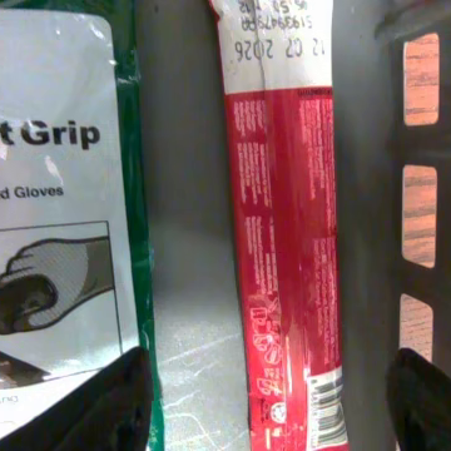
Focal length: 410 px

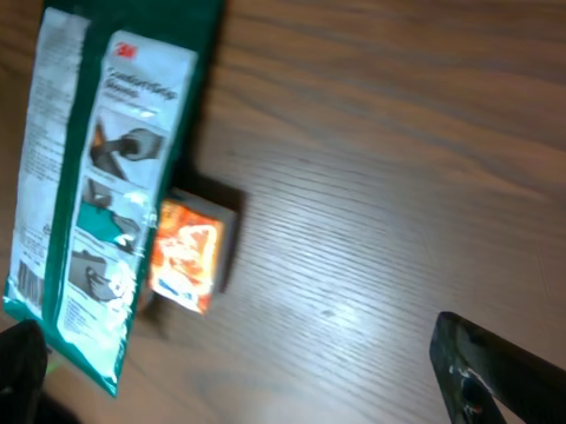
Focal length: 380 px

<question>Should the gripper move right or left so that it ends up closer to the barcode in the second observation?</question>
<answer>Left</answer>
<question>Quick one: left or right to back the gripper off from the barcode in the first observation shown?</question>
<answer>Left</answer>
